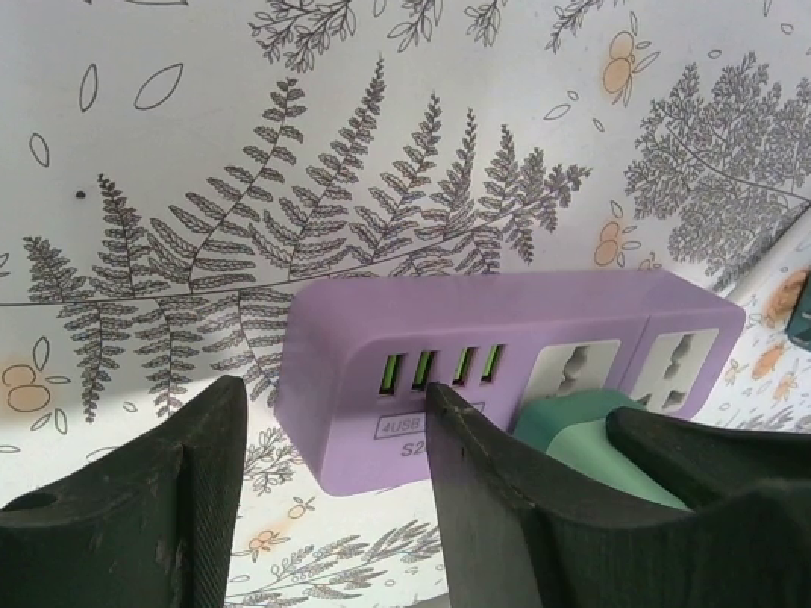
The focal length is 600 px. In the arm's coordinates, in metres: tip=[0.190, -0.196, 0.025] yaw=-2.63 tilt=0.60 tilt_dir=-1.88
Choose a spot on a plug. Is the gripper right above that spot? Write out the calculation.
Plug: pixel (573, 434)
Where the gripper would land: (332, 391)
Offset right in the image ≈ 0.060 m
Offset up in the image ≈ -0.016 m
Image right, in the arm's axes = (cos(yaw), sin(yaw)) = (cos(-2.63), sin(-2.63)) = (-0.872, -0.490)
Image up, in the arm's axes = (-sin(yaw), cos(yaw)) = (0.490, -0.872)
Move = offset right × image right + offset up × image up = 0.060 × (-0.872, -0.490) + (-0.016) × (0.490, -0.872) = (-0.060, -0.015) m
Goal = tip + move = (0.190, -0.196) + (-0.060, -0.015) = (0.130, -0.211) m
Length of the move = √((-0.060)² + (-0.015)²) = 0.062 m
Lined up (within 0.02 m)? 0.062 ≥ 0.02, so no
